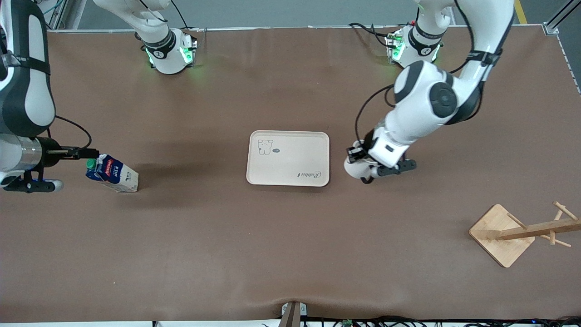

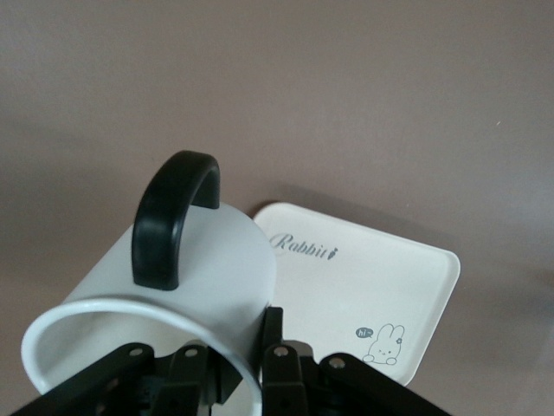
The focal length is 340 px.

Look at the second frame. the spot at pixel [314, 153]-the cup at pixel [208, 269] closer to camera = cup at pixel [208, 269]
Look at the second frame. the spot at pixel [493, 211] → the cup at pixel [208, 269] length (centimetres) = 46
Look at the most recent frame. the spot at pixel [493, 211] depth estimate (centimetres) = 47
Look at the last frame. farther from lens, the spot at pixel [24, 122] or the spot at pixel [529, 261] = spot at pixel [529, 261]
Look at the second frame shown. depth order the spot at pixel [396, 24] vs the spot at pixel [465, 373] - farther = spot at pixel [465, 373]
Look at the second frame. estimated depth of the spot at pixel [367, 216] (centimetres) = 41
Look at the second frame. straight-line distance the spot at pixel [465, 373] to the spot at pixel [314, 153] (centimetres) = 45
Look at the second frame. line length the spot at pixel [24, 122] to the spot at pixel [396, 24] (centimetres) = 37
